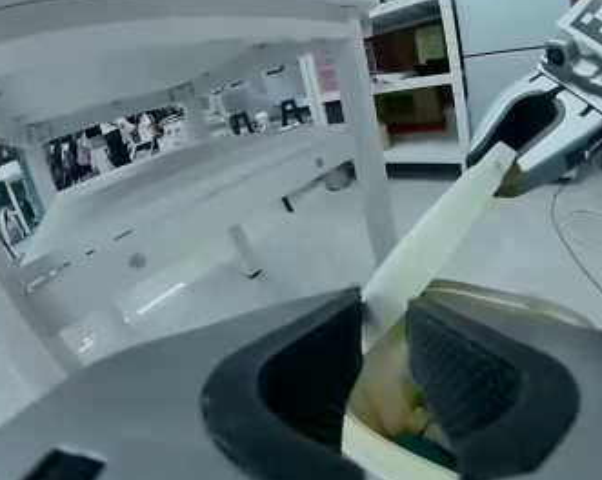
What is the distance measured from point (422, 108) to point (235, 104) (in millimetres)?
1336

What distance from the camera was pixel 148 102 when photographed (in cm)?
79.0

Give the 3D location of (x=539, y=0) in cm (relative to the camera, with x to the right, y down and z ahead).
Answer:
(95.8, -95.6, 56.2)

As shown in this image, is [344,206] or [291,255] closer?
[291,255]

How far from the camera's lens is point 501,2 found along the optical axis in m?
0.679

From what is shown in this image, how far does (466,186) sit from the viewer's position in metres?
0.138

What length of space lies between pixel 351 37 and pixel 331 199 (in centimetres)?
135.7

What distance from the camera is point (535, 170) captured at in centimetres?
14.0

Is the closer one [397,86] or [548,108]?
[548,108]

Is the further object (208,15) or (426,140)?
(426,140)

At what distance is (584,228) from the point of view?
0.711 metres

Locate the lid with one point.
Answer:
(439, 226)

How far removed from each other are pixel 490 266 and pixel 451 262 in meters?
0.137

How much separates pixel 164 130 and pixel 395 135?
11.675ft

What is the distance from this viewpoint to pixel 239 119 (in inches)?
59.73

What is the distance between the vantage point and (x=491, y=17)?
0.748 m

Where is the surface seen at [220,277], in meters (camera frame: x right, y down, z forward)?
(-0.350, 0.169, 1.285)

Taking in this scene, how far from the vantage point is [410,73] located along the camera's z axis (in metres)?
1.412
